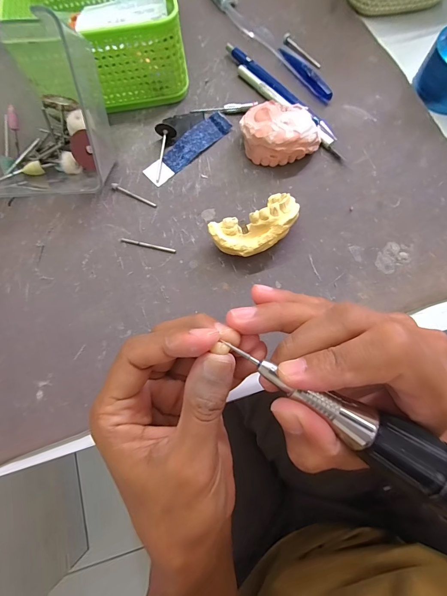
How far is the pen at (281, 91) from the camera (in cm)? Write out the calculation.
Opposite edges: (226, 46), (333, 133)
Actual size across the view ≈ 12.3 cm
Apparent size = √((333 - 226)² + (133 - 46)²) = 138 px
Focal length ≈ 300 px
Depth = focal length × actual size / apparent size = 300 × 12.3 / 138 = 26.7 cm
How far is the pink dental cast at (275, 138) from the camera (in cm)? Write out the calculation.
Opposite edges: (240, 132), (318, 132)
Actual size across the view ≈ 6.2 cm
Apparent size = 318 - 240 = 78 px
Depth = focal length × actual size / apparent size = 300 × 6.2 / 78 = 23.8 cm
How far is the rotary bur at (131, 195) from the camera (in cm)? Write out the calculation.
Opposite edges: (110, 185), (156, 205)
Actual size across the view ≈ 4.1 cm
Apparent size = √((156 - 110)² + (205 - 185)²) = 50 px
Depth = focal length × actual size / apparent size = 300 × 4.1 / 50 = 24.6 cm
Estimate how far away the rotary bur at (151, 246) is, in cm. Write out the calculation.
Opposite edges: (120, 240), (176, 252)
Actual size across the view ≈ 4.4 cm
Apparent size = √((176 - 120)² + (252 - 240)²) = 57 px
Depth = focal length × actual size / apparent size = 300 × 4.4 / 57 = 23.2 cm
